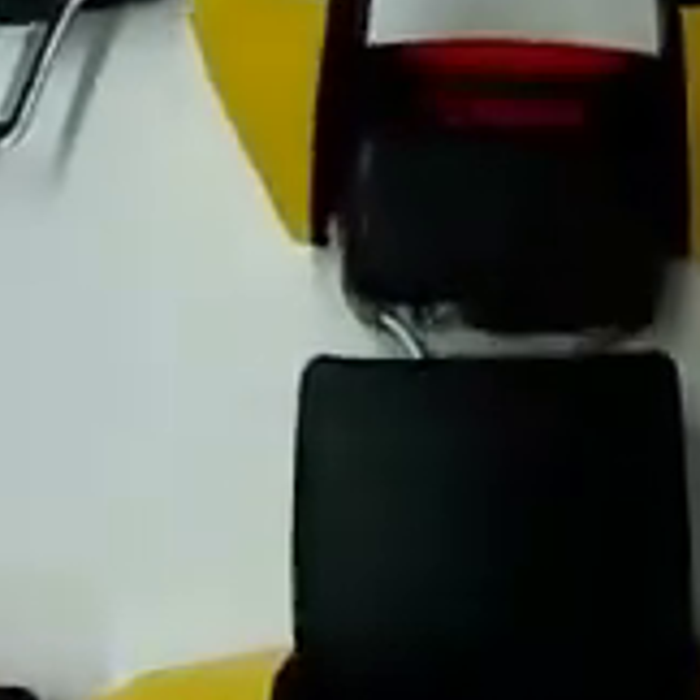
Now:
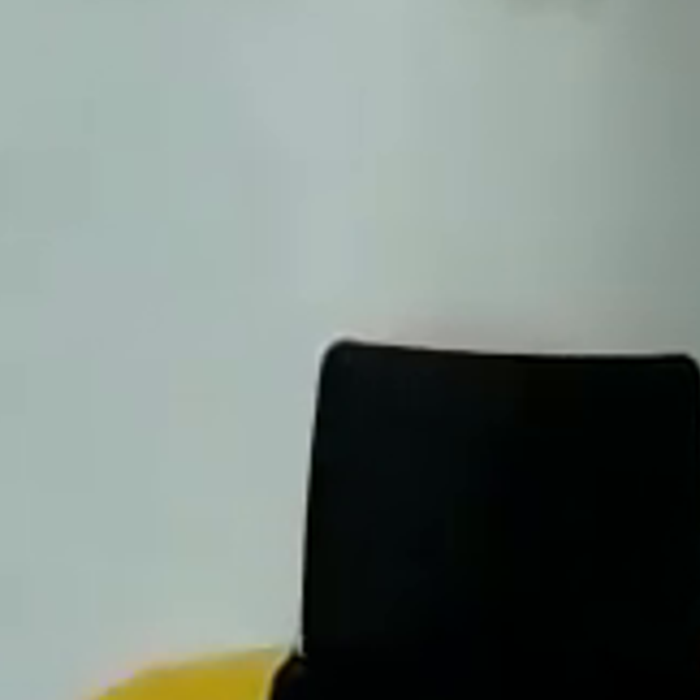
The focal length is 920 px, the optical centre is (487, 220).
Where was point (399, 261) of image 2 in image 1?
out of view
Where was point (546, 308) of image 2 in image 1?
out of view
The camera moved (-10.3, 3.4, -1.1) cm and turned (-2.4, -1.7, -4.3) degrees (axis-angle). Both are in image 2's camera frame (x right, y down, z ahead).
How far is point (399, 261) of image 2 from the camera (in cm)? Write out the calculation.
In image 1: out of view, so can't triangulate
Depth by eye ≈ 15.3 cm
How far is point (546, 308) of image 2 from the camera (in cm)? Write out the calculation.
In image 1: out of view, so can't triangulate
Depth by eye ≈ 14.9 cm
